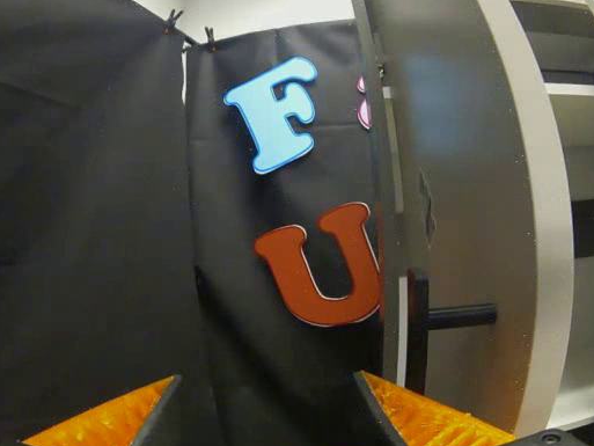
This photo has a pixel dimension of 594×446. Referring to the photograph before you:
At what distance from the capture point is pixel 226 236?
1013 mm

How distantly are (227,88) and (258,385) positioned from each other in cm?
100.7

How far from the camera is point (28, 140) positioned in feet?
1.849

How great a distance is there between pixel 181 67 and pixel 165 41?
11.2 centimetres

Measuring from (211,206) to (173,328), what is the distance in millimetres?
388

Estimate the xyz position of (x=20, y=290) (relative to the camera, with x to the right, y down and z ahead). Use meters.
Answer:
(-0.503, 0.143, 0.537)

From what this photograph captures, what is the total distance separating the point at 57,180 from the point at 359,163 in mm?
727

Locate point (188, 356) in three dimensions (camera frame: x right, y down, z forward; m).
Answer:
(-0.290, 0.410, 0.924)

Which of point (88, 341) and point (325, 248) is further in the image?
point (325, 248)

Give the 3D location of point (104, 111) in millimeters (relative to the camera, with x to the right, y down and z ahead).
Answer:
(-438, -289, 742)

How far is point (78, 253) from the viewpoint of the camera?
665 millimetres

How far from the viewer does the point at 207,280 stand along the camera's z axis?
39.77 inches

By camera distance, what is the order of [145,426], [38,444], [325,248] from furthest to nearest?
[325,248] > [145,426] > [38,444]

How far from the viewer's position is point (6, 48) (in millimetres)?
474

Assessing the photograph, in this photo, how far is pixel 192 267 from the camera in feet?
3.252

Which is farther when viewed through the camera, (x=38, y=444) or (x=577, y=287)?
(x=577, y=287)

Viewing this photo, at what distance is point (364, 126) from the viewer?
96.7cm

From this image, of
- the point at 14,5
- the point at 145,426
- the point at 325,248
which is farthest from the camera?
the point at 325,248

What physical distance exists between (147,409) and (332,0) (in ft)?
5.255

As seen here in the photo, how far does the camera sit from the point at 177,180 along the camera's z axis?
97.4cm

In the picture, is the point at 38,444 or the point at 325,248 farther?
the point at 325,248

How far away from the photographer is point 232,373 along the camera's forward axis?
1012mm

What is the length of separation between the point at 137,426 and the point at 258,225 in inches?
36.69
